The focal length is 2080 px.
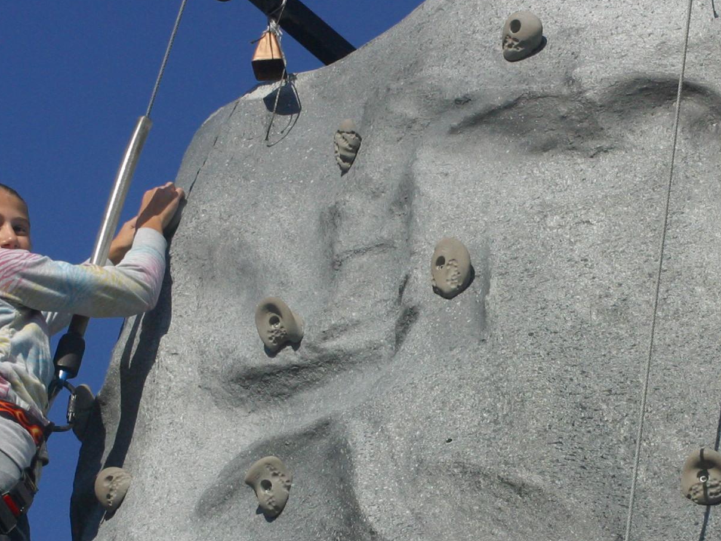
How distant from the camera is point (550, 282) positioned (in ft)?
18.5

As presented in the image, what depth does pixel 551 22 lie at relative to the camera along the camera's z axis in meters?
6.22

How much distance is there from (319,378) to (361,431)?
46 cm

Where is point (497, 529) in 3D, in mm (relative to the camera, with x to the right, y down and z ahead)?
(353, 671, 5350)

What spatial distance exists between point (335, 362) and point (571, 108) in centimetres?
101

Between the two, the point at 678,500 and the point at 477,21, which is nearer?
the point at 678,500

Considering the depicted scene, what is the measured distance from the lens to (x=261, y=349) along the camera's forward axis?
20.6 feet

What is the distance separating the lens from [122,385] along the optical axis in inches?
256

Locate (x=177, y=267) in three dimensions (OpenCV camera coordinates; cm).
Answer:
(-58, -1, 665)

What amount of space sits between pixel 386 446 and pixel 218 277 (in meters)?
1.21

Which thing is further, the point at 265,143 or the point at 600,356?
the point at 265,143

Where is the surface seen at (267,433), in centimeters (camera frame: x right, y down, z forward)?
(-27, 48, 608)

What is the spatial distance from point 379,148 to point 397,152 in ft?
0.30

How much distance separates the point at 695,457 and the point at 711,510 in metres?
0.14

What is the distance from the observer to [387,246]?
6230 millimetres

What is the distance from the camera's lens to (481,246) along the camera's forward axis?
5.86 metres

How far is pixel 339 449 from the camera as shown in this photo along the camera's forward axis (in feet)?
18.8

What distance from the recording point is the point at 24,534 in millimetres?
5769

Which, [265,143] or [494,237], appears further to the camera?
[265,143]

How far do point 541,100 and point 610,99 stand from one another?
0.22 meters

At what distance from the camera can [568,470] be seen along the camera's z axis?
210 inches
